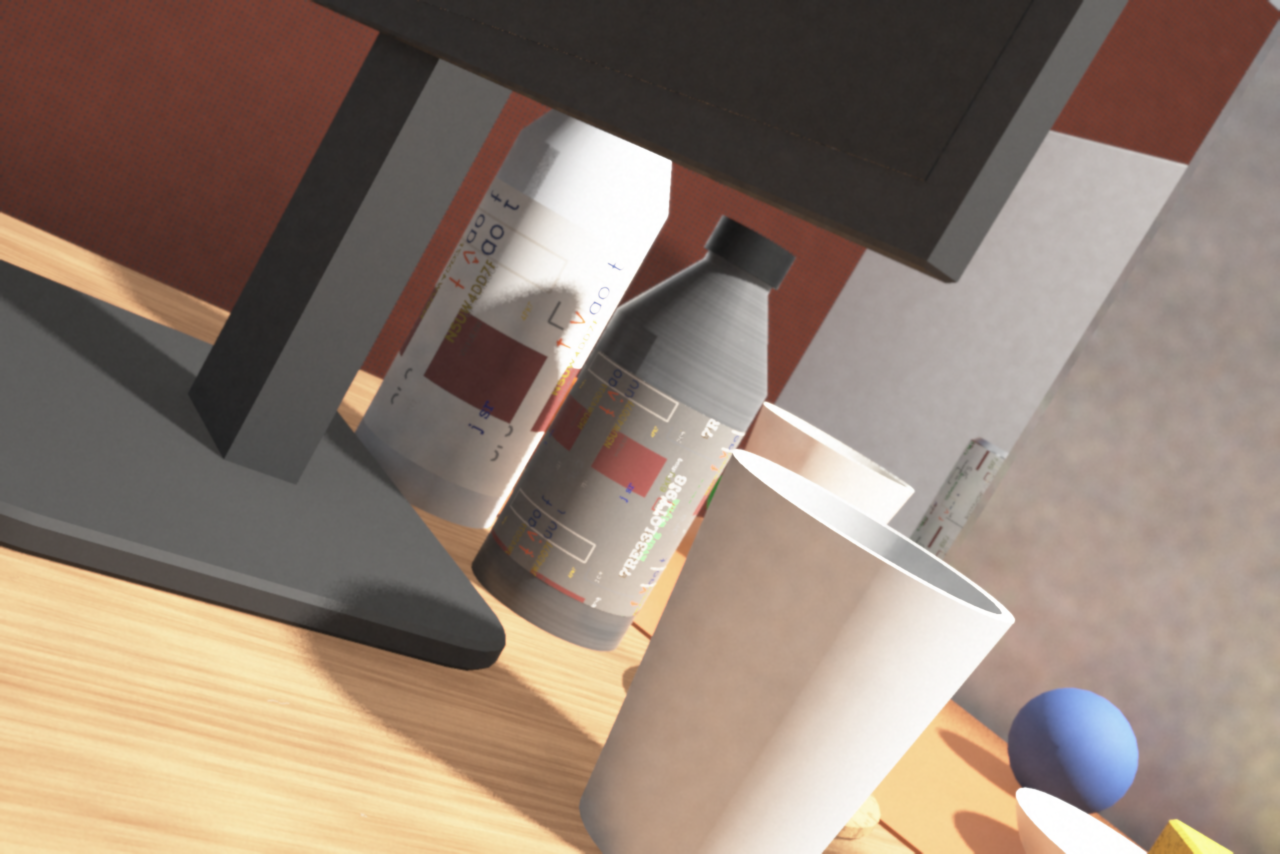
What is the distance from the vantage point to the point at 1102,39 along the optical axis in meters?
0.188

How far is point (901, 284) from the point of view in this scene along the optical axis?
1994 mm

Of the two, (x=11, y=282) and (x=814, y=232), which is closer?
(x=11, y=282)

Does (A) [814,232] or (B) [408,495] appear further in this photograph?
(A) [814,232]

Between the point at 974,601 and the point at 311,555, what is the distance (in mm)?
179

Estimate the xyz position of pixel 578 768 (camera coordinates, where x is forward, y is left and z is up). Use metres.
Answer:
(0.341, 0.017, -0.092)

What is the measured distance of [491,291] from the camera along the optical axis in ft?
1.570

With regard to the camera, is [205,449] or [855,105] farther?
[205,449]

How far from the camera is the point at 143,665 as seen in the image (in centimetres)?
26.8

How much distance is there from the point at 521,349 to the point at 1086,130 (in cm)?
374.2

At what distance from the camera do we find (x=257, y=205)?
3.193 metres

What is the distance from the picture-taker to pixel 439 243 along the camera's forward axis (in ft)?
11.016

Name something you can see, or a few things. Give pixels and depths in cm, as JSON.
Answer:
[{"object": "cup", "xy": [782, 675], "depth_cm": 28.0}, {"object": "bottle", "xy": [637, 445], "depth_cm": 42.4}]

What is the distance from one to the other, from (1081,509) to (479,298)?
1.217 ft

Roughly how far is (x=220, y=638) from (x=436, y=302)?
8.62 inches

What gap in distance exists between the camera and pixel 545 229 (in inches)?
18.67

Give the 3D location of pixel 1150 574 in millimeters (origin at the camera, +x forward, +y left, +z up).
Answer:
(645, -261, -75)

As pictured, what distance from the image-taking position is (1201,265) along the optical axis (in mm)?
674
